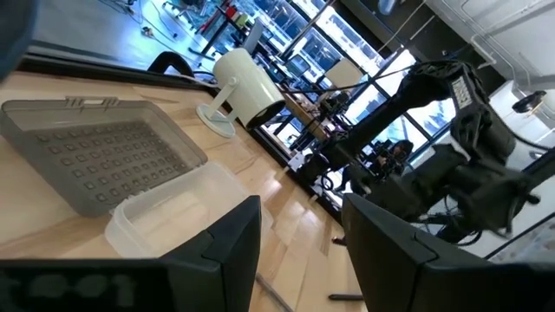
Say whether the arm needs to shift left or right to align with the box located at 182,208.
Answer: left
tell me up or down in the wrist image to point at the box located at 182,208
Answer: down
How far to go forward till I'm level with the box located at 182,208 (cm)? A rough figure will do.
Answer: 21
